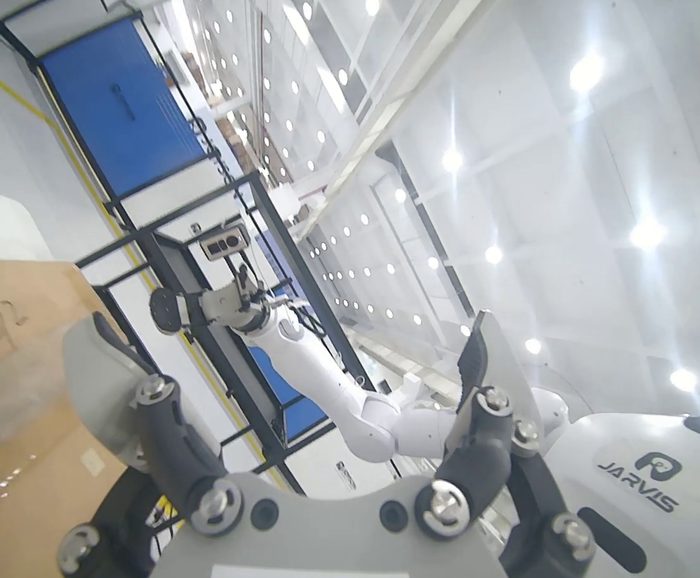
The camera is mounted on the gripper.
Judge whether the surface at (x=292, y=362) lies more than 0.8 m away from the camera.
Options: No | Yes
No
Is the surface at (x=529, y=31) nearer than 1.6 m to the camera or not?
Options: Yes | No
No
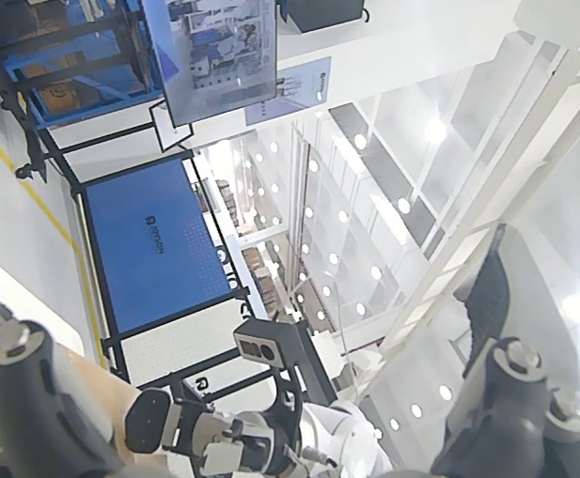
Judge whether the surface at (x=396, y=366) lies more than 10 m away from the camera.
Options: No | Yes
No
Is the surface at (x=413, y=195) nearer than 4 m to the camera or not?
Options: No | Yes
No
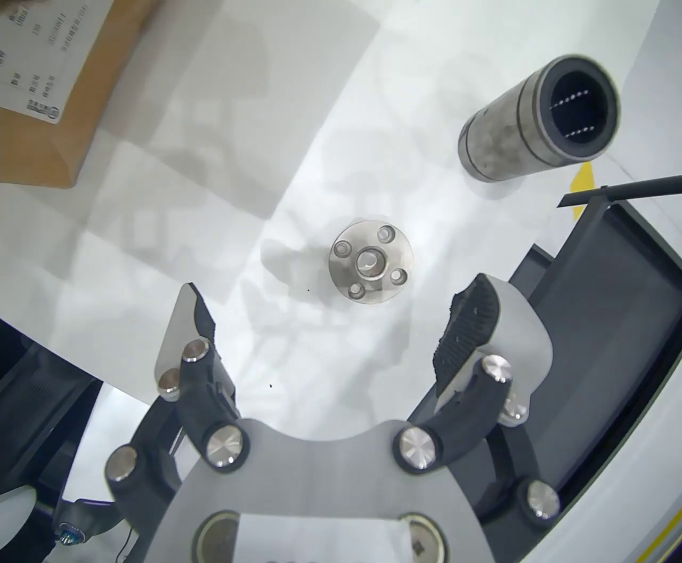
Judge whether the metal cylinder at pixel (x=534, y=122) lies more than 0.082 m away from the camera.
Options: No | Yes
Yes
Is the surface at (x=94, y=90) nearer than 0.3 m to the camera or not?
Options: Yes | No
Yes
